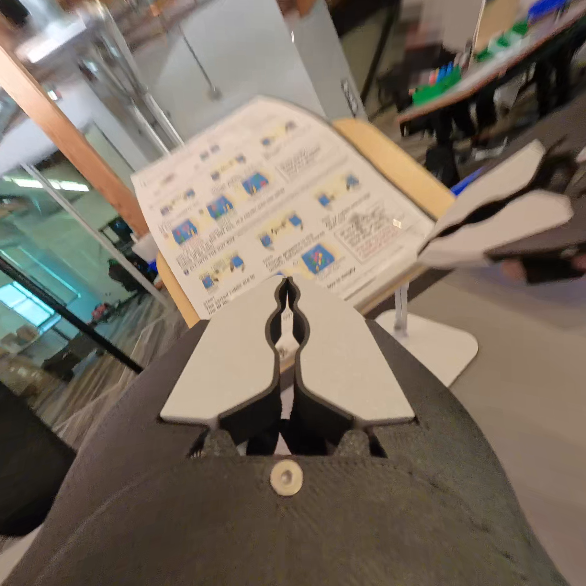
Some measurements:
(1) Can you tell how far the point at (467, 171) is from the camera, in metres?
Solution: 2.426 metres
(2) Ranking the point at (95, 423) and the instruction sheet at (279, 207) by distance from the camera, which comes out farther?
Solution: the point at (95, 423)
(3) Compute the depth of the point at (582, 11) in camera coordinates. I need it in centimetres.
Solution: 172.0 centimetres
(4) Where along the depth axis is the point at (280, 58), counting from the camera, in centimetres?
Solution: 389.9 centimetres
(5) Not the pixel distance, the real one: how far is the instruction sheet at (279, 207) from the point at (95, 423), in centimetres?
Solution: 313.5 centimetres
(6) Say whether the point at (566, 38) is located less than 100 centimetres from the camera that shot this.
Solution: no
